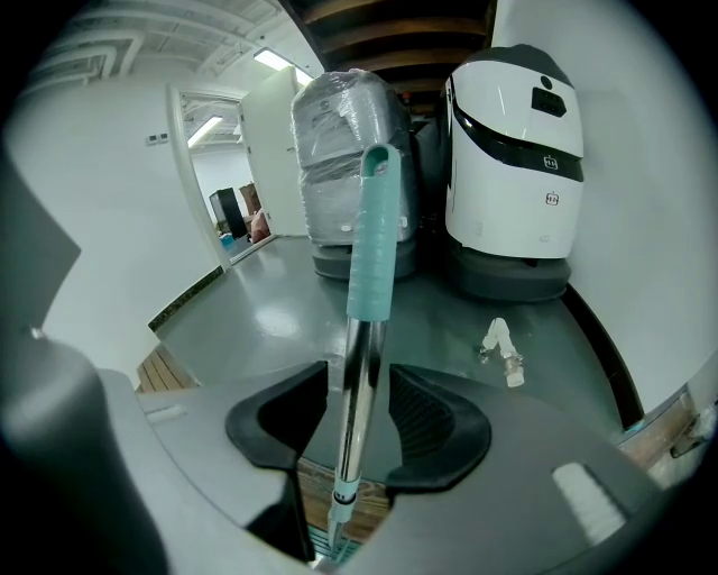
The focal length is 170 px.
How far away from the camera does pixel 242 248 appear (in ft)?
7.473

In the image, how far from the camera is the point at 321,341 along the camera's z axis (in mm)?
677

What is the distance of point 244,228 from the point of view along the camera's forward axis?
3.235 meters

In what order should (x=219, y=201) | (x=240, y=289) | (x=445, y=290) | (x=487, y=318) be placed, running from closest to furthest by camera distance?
1. (x=487, y=318)
2. (x=445, y=290)
3. (x=240, y=289)
4. (x=219, y=201)

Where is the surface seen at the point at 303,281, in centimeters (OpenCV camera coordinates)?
(-37.8, 1.7, 112.8)

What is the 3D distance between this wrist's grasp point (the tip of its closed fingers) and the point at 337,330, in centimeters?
64.2

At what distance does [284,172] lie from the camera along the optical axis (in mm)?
1690

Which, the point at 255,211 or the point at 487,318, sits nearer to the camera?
the point at 487,318

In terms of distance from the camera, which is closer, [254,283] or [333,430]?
[333,430]

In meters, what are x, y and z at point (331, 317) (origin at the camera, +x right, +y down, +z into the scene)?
(-0.130, 0.185, 0.796)

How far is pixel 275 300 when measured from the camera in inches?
38.72

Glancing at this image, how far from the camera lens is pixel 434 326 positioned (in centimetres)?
63.6

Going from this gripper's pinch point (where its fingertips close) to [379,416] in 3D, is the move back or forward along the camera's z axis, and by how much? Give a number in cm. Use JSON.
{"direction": "forward", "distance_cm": 29.7}

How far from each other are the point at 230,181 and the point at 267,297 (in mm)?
4130

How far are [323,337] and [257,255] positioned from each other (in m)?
1.610

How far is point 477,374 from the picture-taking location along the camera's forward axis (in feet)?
1.450

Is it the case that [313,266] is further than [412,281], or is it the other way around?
[313,266]

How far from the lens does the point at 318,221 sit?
34.41 inches

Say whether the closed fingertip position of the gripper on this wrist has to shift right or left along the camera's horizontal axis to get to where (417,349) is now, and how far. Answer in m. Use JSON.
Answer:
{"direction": "right", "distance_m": 0.221}

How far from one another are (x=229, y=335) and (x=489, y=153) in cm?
141.8

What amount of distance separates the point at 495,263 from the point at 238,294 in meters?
1.558

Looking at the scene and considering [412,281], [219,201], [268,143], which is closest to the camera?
[412,281]

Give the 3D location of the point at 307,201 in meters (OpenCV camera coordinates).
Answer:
(-0.270, -0.412, 0.839)

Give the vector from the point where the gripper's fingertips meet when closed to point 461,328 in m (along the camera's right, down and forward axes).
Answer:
(0.418, 0.145, 0.491)

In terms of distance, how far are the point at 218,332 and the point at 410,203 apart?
125.4cm

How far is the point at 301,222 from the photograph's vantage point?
6.640 ft

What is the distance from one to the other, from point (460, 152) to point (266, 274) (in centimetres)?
151.2
